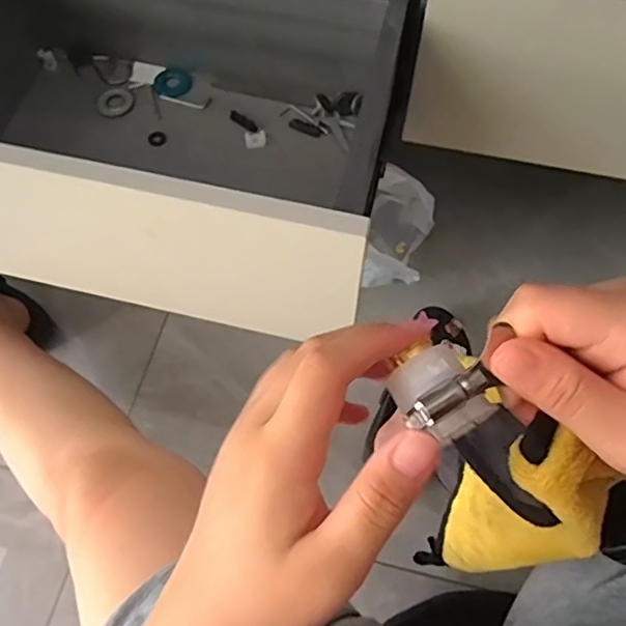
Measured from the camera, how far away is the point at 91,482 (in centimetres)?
52.5

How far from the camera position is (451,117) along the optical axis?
2.179 feet

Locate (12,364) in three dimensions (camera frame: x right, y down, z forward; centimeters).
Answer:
(-34.6, 5.9, 67.2)

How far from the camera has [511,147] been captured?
0.68m

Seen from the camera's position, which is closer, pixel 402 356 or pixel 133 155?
pixel 402 356

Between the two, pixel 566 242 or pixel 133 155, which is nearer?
pixel 133 155

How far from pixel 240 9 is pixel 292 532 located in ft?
1.94

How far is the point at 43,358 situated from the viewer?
692mm

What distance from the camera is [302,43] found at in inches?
25.20

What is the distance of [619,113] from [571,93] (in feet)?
0.19

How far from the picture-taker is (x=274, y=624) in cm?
18.8

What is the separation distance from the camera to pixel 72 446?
57.3cm

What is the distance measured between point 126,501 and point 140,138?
15.73 inches

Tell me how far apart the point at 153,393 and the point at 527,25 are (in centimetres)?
63.2

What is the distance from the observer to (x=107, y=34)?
2.296 feet

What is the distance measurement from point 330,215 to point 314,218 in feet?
0.04

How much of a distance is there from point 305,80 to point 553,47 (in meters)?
0.27

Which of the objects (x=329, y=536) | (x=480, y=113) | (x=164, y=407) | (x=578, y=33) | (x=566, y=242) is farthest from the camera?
(x=566, y=242)

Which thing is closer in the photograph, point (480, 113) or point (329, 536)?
point (329, 536)

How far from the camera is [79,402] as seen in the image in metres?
0.64

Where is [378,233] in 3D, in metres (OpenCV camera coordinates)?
(0.101, -0.121, 0.893)

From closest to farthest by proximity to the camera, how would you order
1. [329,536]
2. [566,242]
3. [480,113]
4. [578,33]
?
[329,536] → [578,33] → [480,113] → [566,242]

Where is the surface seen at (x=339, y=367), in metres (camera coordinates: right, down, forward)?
(0.009, 0.019, 0.199)
